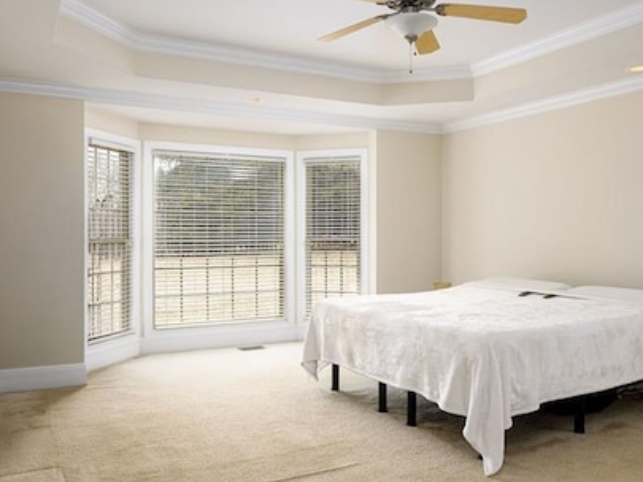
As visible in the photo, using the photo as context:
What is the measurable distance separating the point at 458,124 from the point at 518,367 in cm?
374

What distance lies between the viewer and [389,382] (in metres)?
3.67

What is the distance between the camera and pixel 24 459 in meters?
3.23

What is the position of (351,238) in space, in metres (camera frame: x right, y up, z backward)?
(0.33, 0.03, -6.56)

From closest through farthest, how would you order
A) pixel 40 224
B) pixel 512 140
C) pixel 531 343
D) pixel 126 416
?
pixel 531 343 → pixel 126 416 → pixel 40 224 → pixel 512 140

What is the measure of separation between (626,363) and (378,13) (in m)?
2.75

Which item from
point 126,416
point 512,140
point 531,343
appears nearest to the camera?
point 531,343

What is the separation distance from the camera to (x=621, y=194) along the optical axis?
472 cm

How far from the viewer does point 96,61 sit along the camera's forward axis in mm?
4106

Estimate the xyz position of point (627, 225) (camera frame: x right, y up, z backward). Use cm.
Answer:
(241, 12, -467)

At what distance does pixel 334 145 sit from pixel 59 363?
346 centimetres

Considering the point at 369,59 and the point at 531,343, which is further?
the point at 369,59

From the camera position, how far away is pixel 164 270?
240 inches

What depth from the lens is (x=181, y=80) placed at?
15.2ft

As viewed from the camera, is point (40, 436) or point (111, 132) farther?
point (111, 132)

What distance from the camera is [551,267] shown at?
5336 mm

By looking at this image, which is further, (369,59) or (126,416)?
(369,59)

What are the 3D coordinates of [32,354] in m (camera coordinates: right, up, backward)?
(-2.24, -0.88, -4.67)

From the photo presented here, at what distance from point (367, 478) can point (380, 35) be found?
307 centimetres

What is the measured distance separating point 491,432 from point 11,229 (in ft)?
12.3

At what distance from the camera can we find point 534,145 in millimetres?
5474

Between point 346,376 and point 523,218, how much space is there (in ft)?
7.43

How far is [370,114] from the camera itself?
588cm
